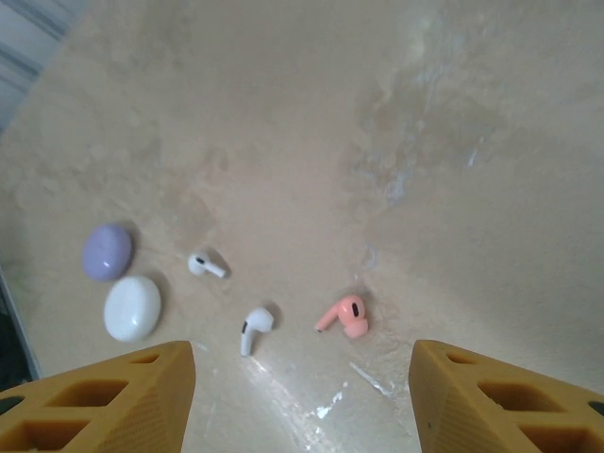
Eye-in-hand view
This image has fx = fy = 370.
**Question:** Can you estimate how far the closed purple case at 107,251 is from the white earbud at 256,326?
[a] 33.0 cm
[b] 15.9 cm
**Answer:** [b] 15.9 cm

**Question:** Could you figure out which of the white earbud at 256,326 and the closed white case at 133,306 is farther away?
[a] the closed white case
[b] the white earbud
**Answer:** [a] the closed white case

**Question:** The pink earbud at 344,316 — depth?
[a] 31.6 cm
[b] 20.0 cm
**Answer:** [b] 20.0 cm

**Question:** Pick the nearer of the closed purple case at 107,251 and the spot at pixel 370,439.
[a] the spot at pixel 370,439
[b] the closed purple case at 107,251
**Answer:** [a] the spot at pixel 370,439

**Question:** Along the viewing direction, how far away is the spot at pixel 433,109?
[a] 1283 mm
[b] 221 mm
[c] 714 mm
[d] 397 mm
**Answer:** [b] 221 mm

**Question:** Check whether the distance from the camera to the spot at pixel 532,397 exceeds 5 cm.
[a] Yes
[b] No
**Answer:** [a] Yes

